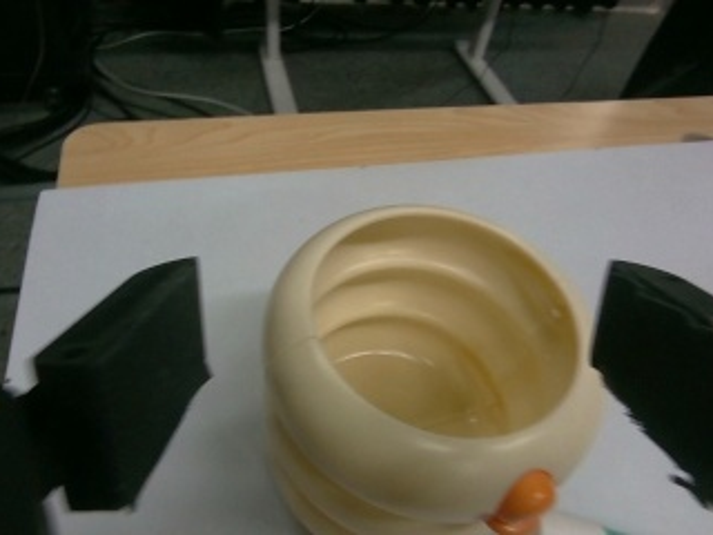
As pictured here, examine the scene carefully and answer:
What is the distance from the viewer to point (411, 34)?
1927 millimetres

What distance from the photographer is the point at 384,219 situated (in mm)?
168

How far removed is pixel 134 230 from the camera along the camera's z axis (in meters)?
0.272

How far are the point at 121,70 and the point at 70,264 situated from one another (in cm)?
151.4

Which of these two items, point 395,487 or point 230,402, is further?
point 230,402

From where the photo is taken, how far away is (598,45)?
2092mm

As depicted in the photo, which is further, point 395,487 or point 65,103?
point 65,103

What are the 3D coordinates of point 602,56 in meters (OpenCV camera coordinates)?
(1.031, -0.881, 2.018)

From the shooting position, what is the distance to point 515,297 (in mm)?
173

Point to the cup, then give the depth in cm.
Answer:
(433, 368), 21.4 cm

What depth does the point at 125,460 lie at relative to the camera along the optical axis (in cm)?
6.6

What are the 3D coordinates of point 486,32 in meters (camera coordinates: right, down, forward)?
(0.458, -0.825, 1.695)

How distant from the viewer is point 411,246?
181 millimetres

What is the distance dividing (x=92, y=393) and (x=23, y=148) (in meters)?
1.448

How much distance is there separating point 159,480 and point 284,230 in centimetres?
14.8

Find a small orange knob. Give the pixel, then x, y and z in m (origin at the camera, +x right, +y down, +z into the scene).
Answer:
(522, 498), at (0.040, 0.056, 0.116)

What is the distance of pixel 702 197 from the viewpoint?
36.6 cm

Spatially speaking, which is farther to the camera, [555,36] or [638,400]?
[555,36]

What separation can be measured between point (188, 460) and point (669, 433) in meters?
0.175
